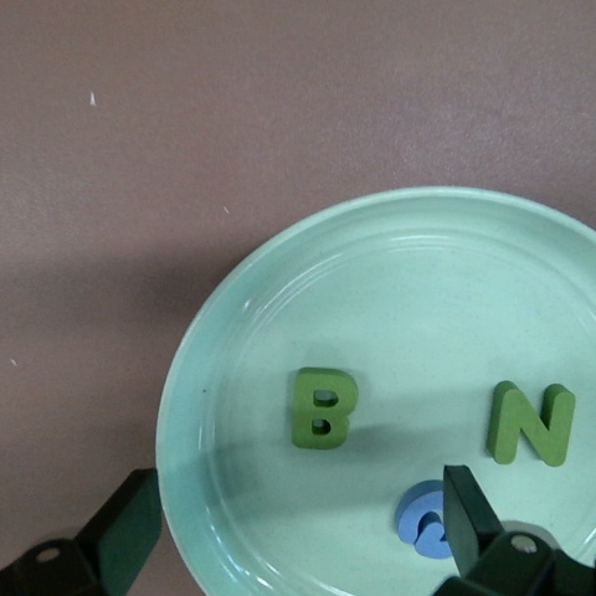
Distance from the fingertips to the plate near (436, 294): 82 mm.
